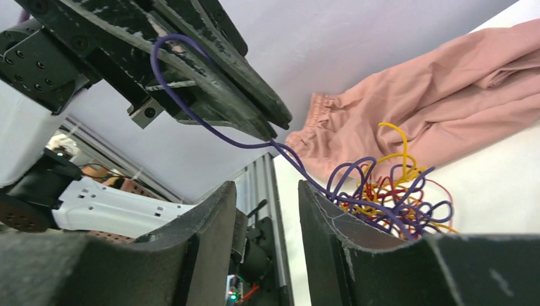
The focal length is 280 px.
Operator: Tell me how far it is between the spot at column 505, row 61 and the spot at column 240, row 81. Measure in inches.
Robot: Approximately 18.4 inches.
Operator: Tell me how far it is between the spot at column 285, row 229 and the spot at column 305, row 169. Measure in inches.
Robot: Approximately 4.7 inches.
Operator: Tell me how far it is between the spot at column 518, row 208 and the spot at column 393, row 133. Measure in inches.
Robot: Approximately 7.2 inches.
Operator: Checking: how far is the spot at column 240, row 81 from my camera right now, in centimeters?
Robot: It's roughly 9.8 centimeters from the lens.
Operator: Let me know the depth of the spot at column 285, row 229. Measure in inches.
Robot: Roughly 20.2 inches from the viewpoint.
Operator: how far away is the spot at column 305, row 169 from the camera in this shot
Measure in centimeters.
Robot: I'd estimate 51.7 centimeters.
